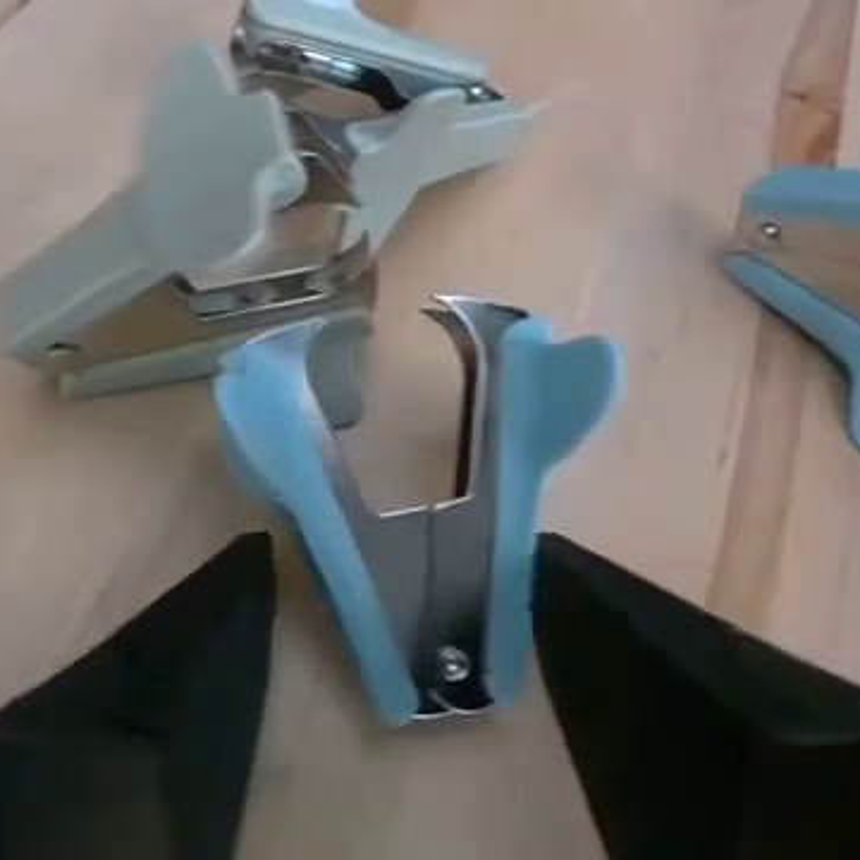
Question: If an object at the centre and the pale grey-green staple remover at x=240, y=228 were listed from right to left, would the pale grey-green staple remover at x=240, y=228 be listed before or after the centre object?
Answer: after

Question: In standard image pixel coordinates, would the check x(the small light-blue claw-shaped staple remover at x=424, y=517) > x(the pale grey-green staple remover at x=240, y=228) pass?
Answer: yes

